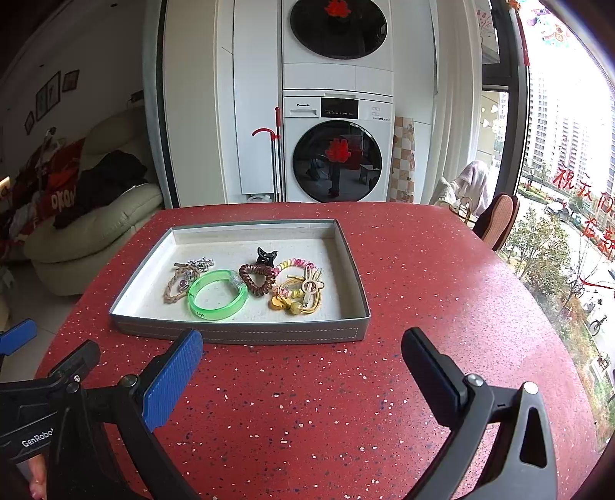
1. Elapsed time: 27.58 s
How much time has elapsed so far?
27.58 seconds have elapsed.
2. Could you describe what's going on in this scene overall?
Two dark gripper arms reach over a speckled red table, where a shallow tray holds a green bangle and several bracelets or hair ties. Behind the table are stacked white laundry machines, with a pale sofa in a dim room to the left. A large window on the right looks out on trees and tall buildings.
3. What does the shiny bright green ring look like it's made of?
Plastic or a glassy, stone-like material
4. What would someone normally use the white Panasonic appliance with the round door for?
Washing or drying clothes
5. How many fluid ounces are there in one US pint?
16 US fluid ounces
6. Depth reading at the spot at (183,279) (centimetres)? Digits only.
30.6
